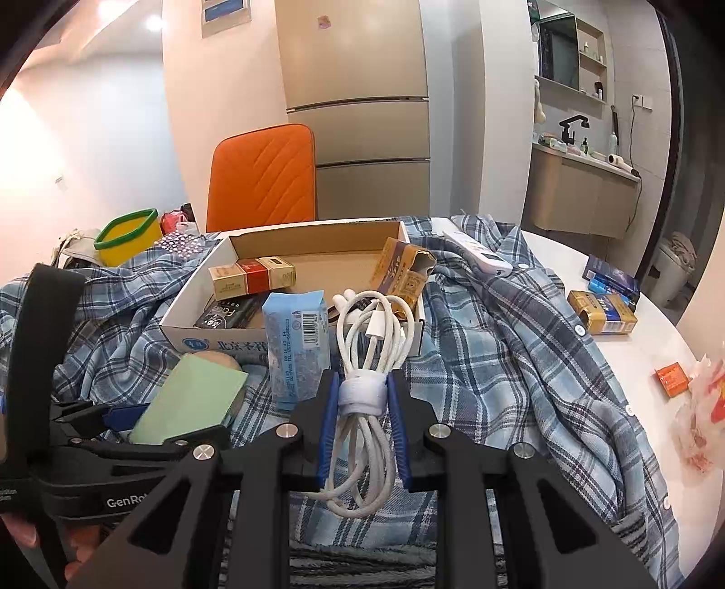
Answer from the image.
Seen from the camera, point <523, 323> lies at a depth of 8.6 inches.
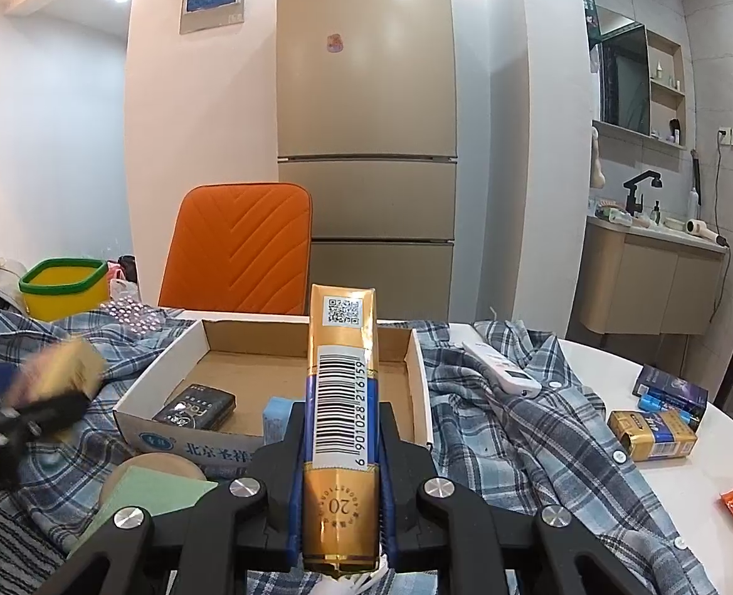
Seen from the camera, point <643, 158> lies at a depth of 55.8 inches.
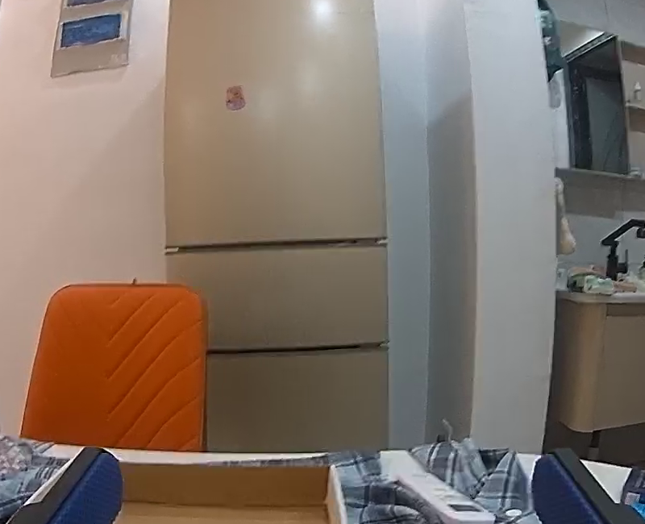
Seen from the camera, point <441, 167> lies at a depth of 59.7 inches.
